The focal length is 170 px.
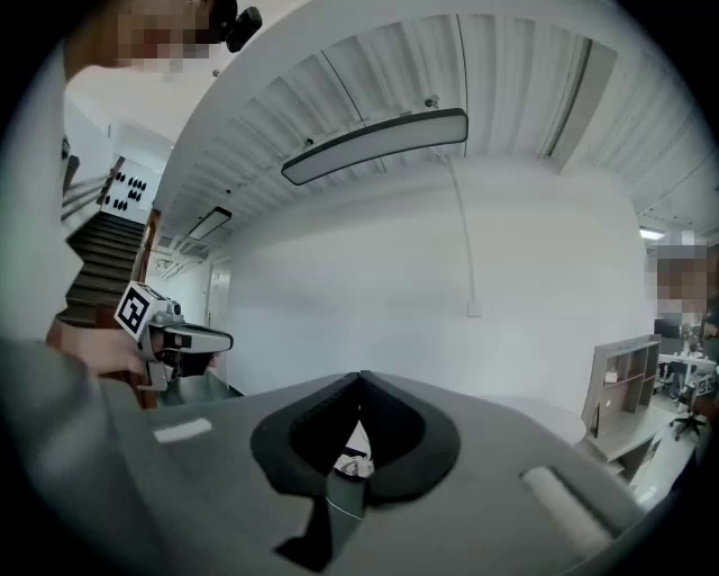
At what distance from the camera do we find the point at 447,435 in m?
0.04

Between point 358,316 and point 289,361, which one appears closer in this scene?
point 358,316

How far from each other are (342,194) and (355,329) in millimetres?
1276

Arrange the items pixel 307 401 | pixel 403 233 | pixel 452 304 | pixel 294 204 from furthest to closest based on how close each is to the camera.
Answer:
1. pixel 294 204
2. pixel 403 233
3. pixel 452 304
4. pixel 307 401

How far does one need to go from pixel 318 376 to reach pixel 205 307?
3.04 meters

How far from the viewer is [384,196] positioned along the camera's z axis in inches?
53.05

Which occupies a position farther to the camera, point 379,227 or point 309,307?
point 309,307

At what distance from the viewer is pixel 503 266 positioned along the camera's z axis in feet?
3.00

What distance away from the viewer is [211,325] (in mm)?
2456

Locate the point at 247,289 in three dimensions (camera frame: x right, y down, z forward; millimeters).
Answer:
(-1451, 37, 2002)

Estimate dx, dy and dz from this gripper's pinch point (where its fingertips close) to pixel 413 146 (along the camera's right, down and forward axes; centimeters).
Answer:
(32.2, -84.5, 66.9)

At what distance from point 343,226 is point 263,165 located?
38.75 inches

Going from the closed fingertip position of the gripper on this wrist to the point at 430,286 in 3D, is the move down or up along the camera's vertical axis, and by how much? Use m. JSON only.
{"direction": "up", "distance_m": 0.057}

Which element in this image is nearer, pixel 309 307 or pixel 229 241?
pixel 309 307

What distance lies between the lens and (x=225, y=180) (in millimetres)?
1363

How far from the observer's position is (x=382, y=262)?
127.4cm

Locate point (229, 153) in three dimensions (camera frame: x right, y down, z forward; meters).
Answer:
(-1.132, -1.175, 1.048)

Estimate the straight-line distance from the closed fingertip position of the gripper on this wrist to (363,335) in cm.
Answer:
119.6

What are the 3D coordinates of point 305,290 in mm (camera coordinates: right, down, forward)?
(-501, 37, 1556)

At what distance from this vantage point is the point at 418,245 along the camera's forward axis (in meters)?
1.18

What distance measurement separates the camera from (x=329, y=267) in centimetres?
147.4

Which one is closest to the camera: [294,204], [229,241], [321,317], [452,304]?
[452,304]

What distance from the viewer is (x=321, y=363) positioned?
4.517ft

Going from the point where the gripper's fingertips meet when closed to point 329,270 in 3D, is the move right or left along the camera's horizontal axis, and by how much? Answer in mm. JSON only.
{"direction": "left", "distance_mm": 243}

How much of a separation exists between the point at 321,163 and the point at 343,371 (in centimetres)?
151.9

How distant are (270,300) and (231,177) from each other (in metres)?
1.41

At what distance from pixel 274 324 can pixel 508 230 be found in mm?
2222
